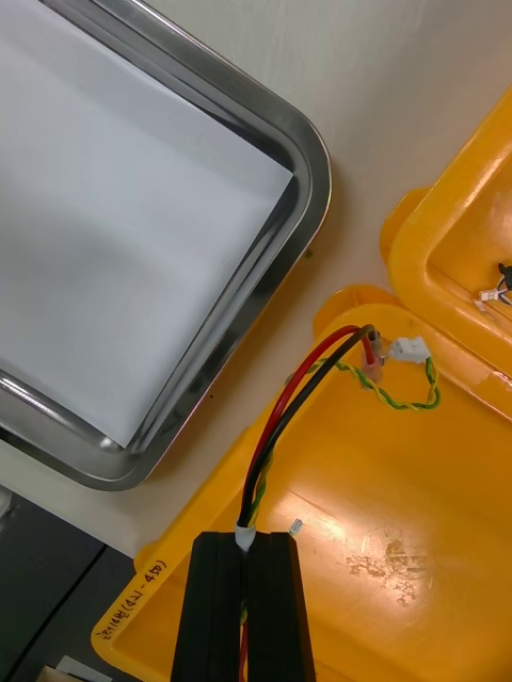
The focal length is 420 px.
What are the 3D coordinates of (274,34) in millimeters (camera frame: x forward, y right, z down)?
(201, 13, -148)

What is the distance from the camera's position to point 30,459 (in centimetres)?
32.2

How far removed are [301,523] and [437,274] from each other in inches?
7.63

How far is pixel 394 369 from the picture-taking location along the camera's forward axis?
25.2 cm

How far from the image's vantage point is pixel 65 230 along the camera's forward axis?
246 millimetres

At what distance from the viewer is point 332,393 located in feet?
0.864

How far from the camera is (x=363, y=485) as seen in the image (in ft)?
0.932

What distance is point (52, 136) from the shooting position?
8.97 inches

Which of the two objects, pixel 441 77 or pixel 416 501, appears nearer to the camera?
pixel 441 77

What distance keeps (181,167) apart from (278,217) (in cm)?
5.9

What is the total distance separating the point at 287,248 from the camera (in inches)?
8.17

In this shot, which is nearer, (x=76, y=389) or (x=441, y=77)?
(x=441, y=77)

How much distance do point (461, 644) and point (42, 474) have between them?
35.4cm

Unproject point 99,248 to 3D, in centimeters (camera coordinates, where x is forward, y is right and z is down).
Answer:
(24.8, -8.7, -5.4)

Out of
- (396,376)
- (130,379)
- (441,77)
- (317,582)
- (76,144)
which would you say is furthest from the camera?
(317,582)

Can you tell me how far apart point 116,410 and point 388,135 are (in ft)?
0.766

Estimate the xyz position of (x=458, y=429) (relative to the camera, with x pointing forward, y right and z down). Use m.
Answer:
(0.260, 0.131, 0.056)

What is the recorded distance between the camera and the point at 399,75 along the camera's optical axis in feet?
0.656

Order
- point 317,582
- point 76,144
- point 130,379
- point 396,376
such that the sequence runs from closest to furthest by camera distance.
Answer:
point 76,144 → point 396,376 → point 130,379 → point 317,582

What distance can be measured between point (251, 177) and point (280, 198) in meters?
0.019

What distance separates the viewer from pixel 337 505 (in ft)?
0.962

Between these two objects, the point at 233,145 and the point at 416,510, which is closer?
the point at 233,145

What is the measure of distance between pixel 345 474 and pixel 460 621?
0.161 m
